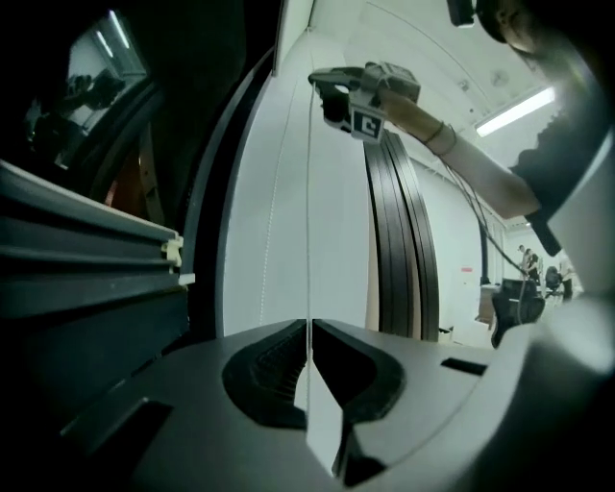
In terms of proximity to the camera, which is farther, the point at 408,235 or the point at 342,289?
the point at 408,235

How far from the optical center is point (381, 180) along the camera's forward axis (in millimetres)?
499

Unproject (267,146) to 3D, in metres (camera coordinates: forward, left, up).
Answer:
(0.240, 0.080, 0.192)

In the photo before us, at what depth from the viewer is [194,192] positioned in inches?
5.84

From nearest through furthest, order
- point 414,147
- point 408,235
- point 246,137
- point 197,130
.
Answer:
point 197,130 < point 246,137 < point 408,235 < point 414,147

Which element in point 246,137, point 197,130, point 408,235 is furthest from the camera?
point 408,235

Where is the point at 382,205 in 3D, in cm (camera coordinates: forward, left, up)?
(48.1, -26.6, 15.0)

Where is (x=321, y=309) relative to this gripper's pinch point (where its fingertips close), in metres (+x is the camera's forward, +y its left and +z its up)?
(0.121, -0.012, -0.053)

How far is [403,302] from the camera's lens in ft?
1.51

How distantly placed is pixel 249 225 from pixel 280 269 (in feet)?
0.28

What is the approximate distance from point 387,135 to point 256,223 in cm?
76.9

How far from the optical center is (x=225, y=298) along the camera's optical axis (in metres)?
0.20

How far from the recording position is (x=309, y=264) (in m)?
0.23

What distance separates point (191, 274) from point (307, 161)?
26.5 cm

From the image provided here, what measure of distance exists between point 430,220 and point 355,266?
2.28m

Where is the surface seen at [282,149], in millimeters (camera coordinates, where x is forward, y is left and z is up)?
(245, 52, 187)

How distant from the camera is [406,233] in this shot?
497mm

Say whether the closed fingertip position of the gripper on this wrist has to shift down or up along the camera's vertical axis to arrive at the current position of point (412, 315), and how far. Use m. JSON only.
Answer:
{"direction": "down", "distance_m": 0.218}

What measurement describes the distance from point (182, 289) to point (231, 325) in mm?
95

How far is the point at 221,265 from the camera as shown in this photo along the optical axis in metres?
0.20

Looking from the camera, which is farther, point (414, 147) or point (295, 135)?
point (414, 147)

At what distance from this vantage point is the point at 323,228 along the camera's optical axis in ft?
0.80

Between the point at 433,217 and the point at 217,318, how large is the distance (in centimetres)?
260.5

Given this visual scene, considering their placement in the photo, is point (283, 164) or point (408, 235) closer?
point (283, 164)

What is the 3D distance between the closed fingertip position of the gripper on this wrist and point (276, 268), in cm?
13.0

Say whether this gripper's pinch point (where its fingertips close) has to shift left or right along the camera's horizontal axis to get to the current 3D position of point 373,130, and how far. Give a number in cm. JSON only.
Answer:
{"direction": "right", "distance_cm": 8.7}

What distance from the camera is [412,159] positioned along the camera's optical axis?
1784 millimetres
